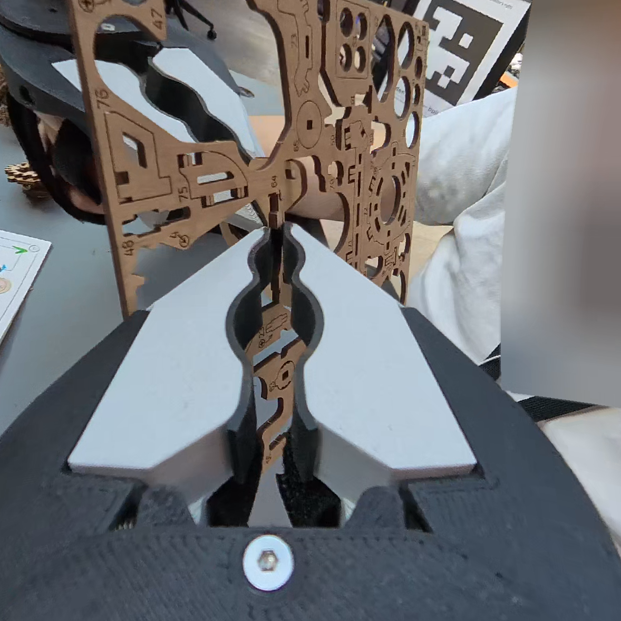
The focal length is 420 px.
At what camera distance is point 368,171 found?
173mm

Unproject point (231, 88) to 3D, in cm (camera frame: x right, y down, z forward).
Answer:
(-3.6, -9.9, 17.5)

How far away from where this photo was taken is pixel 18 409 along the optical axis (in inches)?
8.68

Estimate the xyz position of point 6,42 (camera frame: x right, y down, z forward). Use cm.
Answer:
(-11.8, -10.4, 14.5)

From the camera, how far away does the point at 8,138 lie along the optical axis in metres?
0.339

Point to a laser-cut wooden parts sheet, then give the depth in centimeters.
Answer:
[213,68], 18.1 centimeters

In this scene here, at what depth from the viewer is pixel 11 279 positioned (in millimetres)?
259

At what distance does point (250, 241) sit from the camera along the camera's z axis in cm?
11.9

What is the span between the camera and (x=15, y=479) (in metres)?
0.063

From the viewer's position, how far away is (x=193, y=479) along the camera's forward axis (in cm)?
7.1

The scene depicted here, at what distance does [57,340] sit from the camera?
25.1cm

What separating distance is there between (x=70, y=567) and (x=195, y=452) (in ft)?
0.070

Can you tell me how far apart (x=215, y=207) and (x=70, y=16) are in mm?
51

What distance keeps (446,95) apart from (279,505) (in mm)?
818

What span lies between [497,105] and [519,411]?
37.3 centimetres
